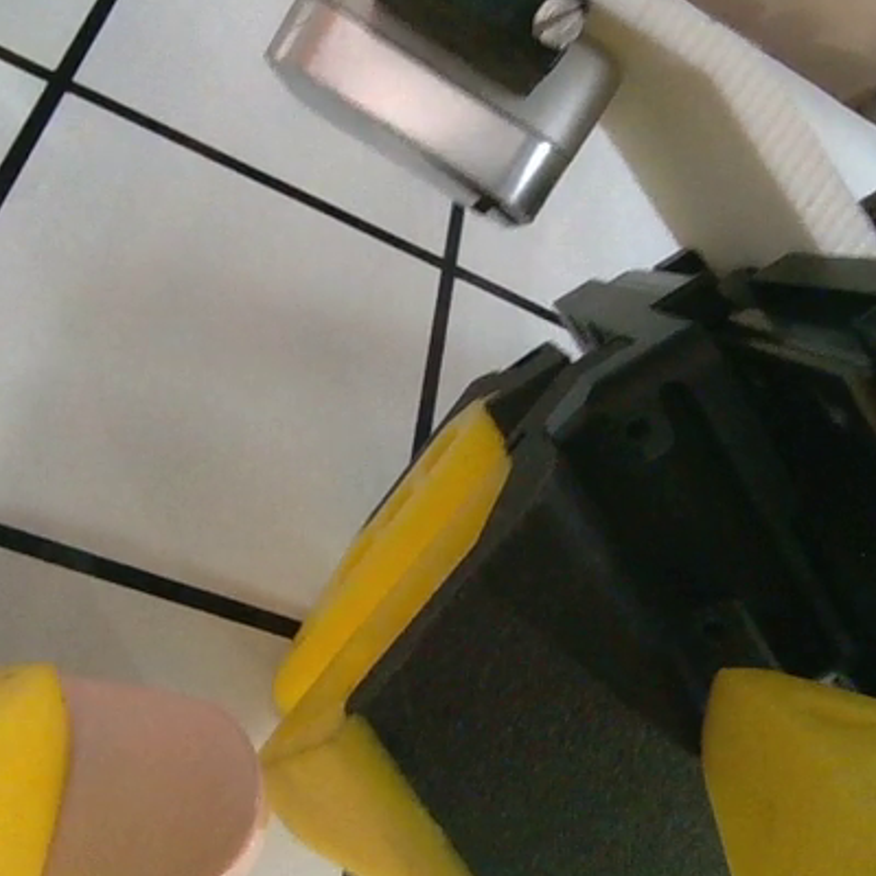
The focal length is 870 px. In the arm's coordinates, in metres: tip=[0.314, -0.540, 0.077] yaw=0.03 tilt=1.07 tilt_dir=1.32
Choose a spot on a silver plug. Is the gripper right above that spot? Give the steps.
Silver plug: at (443, 62)
Where the gripper would land: (362, 719)
Error right in the picture ≈ -0.007 m (measured in the arm's xy plane; from this camera angle, the point appears right of the landing spot)
Error up in the picture ≈ 0.067 m
Picture right, in the arm's axes = (cos(yaw), sin(yaw)) = (cos(0.03), sin(0.03)) = (1.000, 0.030)
Picture up, in the arm's axes = (-sin(yaw), cos(yaw)) = (-0.030, 1.000)
Move = error right × picture right + error up × picture up = -0.007 × (1.000, 0.030) + 0.067 × (-0.030, 1.000) = (-0.009, 0.067) m
Goal = tip + move = (0.314, -0.540) + (-0.009, 0.067) = (0.305, -0.473) m
Distance to move = √((-0.009)² + 0.067²) = 0.068 m
Lined up (within 0.02 m)? 0.068 ≥ 0.02, so no
